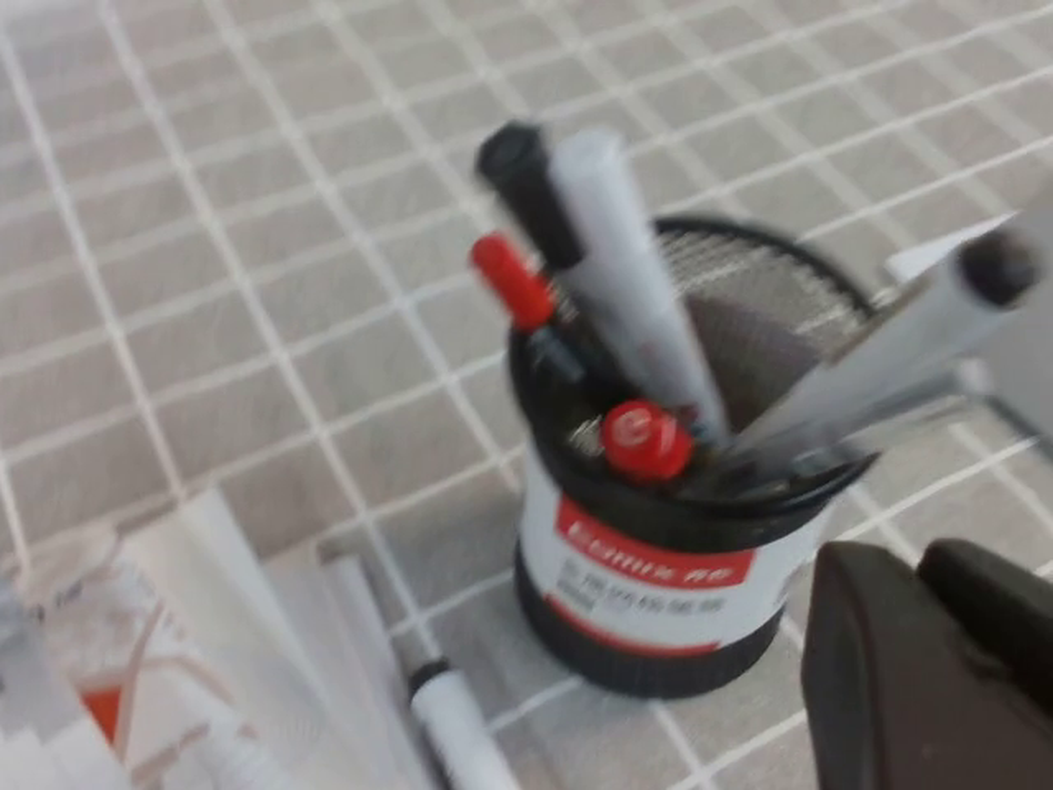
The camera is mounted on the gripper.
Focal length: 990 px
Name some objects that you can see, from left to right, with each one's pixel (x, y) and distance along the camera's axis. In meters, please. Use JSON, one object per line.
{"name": "white marker", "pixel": [443, 703], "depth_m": 0.270}
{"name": "red capped pen", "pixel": [556, 343], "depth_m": 0.226}
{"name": "white marker", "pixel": [622, 282], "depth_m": 0.221}
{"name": "black mesh pen holder", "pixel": [637, 590], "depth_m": 0.237}
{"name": "red capped pen", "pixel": [640, 440], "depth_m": 0.203}
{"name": "white marker", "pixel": [979, 287], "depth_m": 0.183}

